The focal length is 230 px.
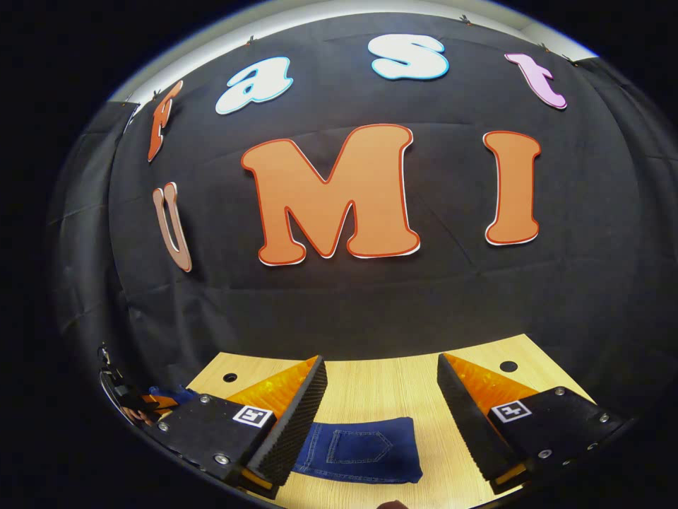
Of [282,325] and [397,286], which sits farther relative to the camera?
[282,325]

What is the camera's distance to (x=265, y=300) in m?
0.569

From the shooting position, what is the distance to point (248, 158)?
0.441m

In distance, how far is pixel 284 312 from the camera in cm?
57.4

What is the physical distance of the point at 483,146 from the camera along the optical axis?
0.352 meters

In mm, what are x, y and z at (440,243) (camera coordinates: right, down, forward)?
(214, -28, 445)

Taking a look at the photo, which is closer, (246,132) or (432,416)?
(432,416)

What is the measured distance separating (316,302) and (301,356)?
0.851ft

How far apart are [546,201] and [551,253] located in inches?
6.73

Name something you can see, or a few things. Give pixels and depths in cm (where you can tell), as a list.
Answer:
- jeans [359, 449]
- tabletop [388, 382]: 50.8 cm

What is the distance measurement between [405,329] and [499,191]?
0.451 meters

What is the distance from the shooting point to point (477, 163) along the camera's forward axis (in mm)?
369

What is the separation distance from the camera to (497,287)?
1.542 ft

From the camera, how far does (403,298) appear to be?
50.9 cm

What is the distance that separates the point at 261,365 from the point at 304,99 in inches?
34.50

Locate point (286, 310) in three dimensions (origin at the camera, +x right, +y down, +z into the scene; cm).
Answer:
(-14.2, 16.5, 57.0)

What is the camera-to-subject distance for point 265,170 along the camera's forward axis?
0.444m

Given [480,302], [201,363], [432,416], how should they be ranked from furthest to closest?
[201,363] > [480,302] > [432,416]
